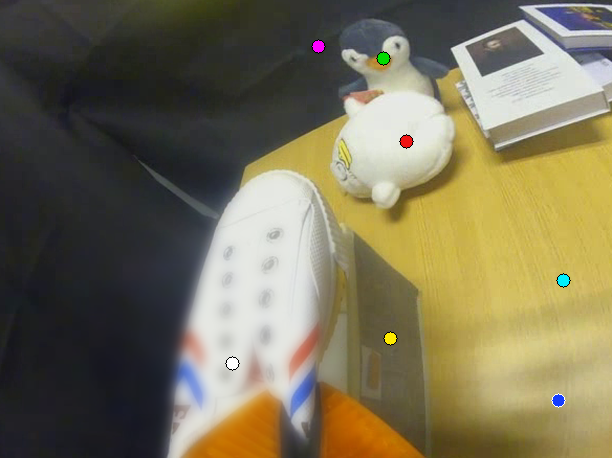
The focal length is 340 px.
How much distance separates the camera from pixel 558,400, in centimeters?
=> About 21.7 centimetres.
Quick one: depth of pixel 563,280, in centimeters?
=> About 27.9 centimetres.
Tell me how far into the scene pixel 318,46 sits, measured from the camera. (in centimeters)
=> About 64.7 centimetres.
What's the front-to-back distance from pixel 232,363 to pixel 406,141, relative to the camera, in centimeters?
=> About 27.7 centimetres.
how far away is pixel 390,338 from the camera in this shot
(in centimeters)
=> About 26.3 centimetres.
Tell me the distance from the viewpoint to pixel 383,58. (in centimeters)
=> About 42.8 centimetres.
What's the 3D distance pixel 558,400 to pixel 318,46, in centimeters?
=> About 79.4 centimetres.
